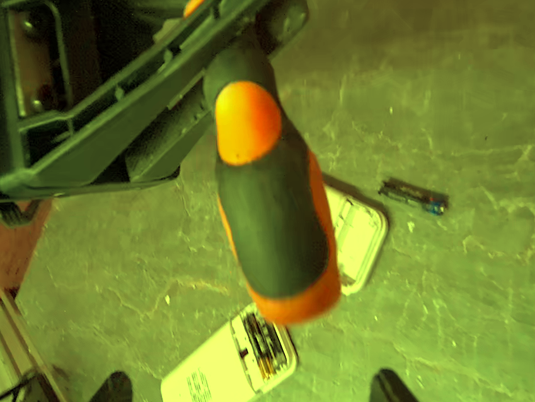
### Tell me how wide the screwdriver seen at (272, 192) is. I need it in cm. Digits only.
2.4

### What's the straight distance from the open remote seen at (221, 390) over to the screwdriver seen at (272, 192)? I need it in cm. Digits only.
27.5

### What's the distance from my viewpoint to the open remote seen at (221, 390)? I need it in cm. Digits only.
31.6

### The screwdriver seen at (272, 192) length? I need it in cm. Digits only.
6.5

